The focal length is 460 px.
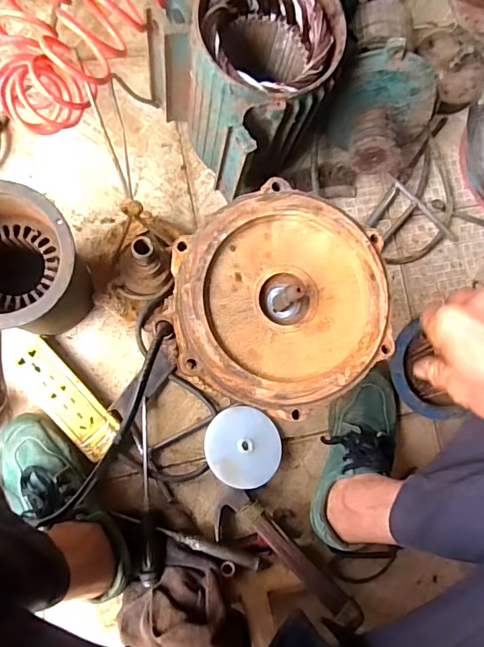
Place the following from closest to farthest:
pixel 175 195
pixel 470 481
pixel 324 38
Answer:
1. pixel 470 481
2. pixel 324 38
3. pixel 175 195

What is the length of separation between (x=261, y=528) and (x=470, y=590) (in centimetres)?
31.3

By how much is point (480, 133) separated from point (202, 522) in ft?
2.206

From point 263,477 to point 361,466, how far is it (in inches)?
5.29

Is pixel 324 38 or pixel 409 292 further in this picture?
pixel 409 292

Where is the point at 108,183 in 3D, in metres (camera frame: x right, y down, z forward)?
(-0.196, -0.203, 0.685)

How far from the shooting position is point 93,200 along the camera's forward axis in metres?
0.679

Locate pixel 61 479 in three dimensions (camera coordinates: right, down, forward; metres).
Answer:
(-0.221, 0.192, 0.546)

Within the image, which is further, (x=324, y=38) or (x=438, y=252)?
(x=438, y=252)

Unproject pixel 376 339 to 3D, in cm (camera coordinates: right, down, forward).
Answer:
(9.3, 1.2, 32.1)

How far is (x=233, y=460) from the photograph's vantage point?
2.016 feet

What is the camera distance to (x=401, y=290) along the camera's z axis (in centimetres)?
73.2

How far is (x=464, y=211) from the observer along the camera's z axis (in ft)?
2.540

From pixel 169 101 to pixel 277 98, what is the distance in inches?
7.77

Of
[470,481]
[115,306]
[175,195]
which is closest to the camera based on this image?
[470,481]

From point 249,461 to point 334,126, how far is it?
19.64 inches

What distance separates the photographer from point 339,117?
0.682 metres

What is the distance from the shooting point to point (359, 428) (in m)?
0.604

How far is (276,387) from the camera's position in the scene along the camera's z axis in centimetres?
30.5

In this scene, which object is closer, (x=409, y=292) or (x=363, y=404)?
(x=363, y=404)

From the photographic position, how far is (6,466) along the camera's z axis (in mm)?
573

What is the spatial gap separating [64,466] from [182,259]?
15.02 inches

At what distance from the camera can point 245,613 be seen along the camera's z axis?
582mm
